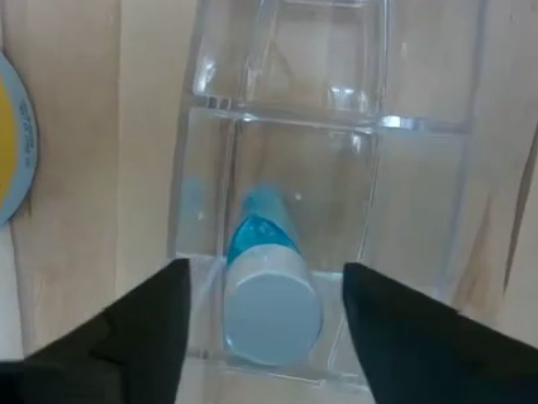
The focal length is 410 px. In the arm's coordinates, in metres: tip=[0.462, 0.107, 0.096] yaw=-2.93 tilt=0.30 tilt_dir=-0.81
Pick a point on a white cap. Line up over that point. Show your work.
White cap: pixel (267, 290)
Spot straight below the gripper: (267, 278)
Gap right in the image ~ 0.002 m
Gap up in the image ~ 0.005 m, ignoring height (the point only appears below the landing spot because of the viewpoint)
Image right, in the arm's axes = (cos(yaw), sin(yaw)) = (cos(-2.93), sin(-2.93)) = (-0.978, -0.210)
Image up, in the arm's axes = (-sin(yaw), cos(yaw)) = (0.210, -0.978)
Move = gap right * image right + gap up * image up = 0.002 * (-0.978, -0.210) + 0.005 * (0.210, -0.978) = (-0.001, -0.005) m
Goal = tip + move = (0.462, 0.107) + (-0.001, -0.005) = (0.461, 0.102) m
Distance to move = sqrt((-0.001)**2 + (-0.005)**2) = 0.005 m
Lined up to begin with (within 0.02 m)? 0.005 < 0.02, so yes
